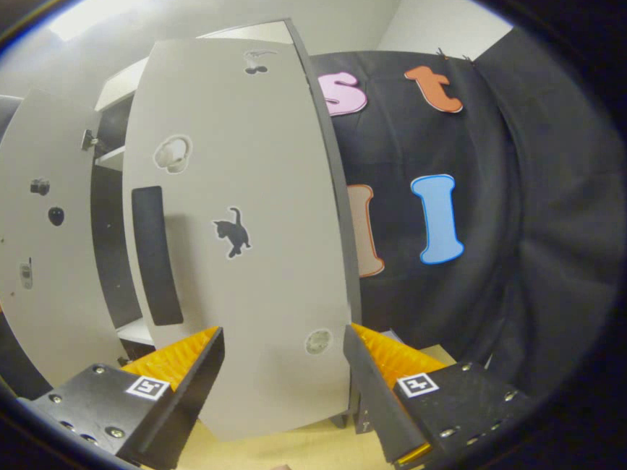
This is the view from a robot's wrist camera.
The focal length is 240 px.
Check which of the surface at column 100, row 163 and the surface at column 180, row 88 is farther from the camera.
surface at column 100, row 163
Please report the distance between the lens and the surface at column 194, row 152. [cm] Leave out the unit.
24.0
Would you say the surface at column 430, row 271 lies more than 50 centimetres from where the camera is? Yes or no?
Yes.
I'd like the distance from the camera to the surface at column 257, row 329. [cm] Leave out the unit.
26.0
